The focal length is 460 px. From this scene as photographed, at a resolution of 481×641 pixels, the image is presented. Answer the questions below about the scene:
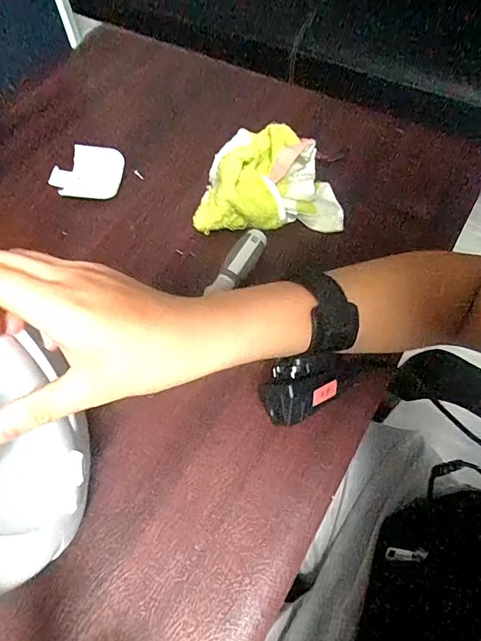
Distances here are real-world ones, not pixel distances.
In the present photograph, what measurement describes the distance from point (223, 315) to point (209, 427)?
13.5 centimetres

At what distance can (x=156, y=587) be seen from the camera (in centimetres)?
31.4

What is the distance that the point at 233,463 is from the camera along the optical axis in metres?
0.358

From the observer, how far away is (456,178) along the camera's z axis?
1.423ft

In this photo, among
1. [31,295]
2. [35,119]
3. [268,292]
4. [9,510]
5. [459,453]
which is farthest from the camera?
[459,453]

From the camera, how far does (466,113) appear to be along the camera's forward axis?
337 mm

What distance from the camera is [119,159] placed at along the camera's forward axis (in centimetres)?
54.4

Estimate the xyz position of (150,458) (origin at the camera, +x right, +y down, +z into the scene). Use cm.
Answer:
(-7.1, 10.8, 36.1)

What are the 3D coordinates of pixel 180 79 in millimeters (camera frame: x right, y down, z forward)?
(-69, -276, 526)

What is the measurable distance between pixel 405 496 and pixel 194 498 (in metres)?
0.281

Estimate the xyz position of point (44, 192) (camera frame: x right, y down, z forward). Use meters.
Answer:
(-0.243, -0.158, 0.568)

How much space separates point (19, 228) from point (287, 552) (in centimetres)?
48.6

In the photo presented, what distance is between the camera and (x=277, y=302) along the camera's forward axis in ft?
0.933

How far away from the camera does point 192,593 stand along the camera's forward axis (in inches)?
12.27

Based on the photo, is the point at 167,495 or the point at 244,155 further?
the point at 244,155

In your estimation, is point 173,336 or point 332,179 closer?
point 173,336

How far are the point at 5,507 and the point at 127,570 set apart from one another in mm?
120

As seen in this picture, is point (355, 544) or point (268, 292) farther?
point (355, 544)

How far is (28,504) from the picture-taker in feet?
0.839

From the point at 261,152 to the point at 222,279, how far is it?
14.3 centimetres

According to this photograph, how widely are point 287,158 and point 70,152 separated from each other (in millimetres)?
270

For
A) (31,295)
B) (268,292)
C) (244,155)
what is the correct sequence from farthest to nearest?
1. (244,155)
2. (268,292)
3. (31,295)

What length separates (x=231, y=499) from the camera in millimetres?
343
